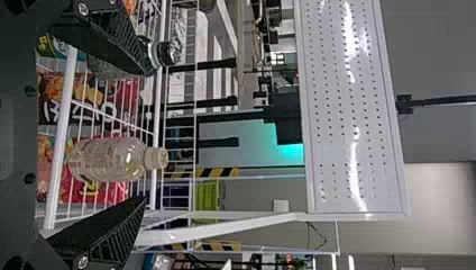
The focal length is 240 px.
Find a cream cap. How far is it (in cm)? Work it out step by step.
Position in the image: (155, 158)
Endpoints: (144, 158), (168, 158)
Span in the image = 168 − 144 = 24 px
Physical span ≈ 3.4 cm
Distance = focal length × physical span ÷ span in the image = 240 × 3.4 ÷ 24 = 34.0 cm
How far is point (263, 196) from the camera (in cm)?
212.5
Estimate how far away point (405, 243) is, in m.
1.86
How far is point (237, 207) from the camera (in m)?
2.14
